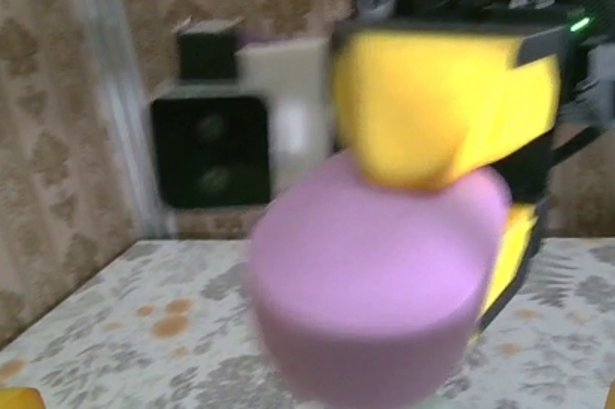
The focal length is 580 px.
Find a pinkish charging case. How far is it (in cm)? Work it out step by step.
Location: (371, 281)
Endpoints: (246, 256), (481, 303)
Apparent span = √((481 - 246)² + (303 - 256)²) = 240 px
True span ≈ 3.7 cm
Distance from the camera = focal length × true span / apparent span = 580 × 3.7 / 240 = 8.9 cm
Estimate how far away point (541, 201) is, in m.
0.17
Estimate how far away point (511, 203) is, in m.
0.17
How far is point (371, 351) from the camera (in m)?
0.08
